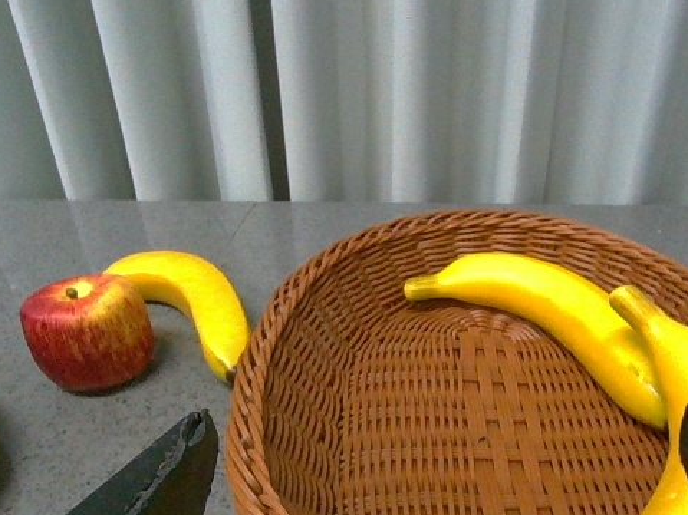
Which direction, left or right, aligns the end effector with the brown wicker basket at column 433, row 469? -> right
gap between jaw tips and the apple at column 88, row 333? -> 28.0 centimeters
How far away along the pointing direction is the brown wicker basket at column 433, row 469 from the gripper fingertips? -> 12.3 centimeters
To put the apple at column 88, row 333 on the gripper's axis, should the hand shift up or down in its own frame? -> down
